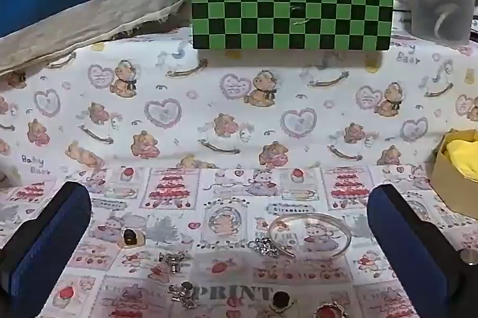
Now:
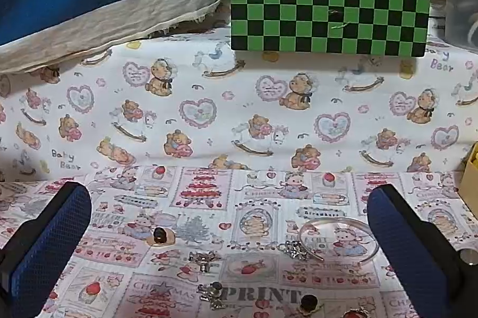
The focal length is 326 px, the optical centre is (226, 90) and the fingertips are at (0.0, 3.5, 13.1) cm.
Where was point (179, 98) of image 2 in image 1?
[144, 99]
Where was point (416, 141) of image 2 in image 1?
[384, 134]
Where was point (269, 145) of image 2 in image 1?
[235, 143]
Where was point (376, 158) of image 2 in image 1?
[344, 152]
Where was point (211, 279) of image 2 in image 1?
[181, 279]
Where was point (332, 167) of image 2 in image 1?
[300, 162]
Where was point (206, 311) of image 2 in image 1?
[178, 311]
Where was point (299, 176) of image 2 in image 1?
[268, 173]
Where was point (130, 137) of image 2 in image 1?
[98, 140]
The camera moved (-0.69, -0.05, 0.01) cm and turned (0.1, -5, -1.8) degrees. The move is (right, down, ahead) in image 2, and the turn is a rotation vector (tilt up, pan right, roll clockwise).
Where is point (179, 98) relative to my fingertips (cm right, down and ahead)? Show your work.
Same point in image 1: (144, 99)
Lens distortion: small
Without the rotation = (144, 99) rotated by (-0.1, 5, 1.8) degrees = (173, 97)
Parallax in x = 173 - 179 = -6 px, too small to triangulate
Depth ≈ 31.7 cm
Right of the camera = (x - centre x) * depth / focal length = (179 - 226) * 31.7 / 326 = -4.6 cm
Down from the camera = (y - centre y) * depth / focal length = (98 - 90) * 31.7 / 326 = 0.8 cm
From the fingertips = (right, down, depth) - fingertips = (-4.6, 0.8, 31.7) - (0.0, 3.5, 13.1) = (-4.6, -2.7, 18.6) cm
Between the fingers? no
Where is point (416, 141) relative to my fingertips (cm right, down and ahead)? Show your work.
Same point in image 1: (384, 134)
Lens distortion: too large to triangulate
Depth ≈ 29.9 cm
Right of the camera ≈ 20.0 cm
Down from the camera ≈ 5.4 cm
From the fingertips = (right, down, depth) - fingertips = (20.0, 5.4, 29.9) - (0.0, 3.5, 13.1) = (20.0, 1.9, 16.8) cm
Between the fingers? no
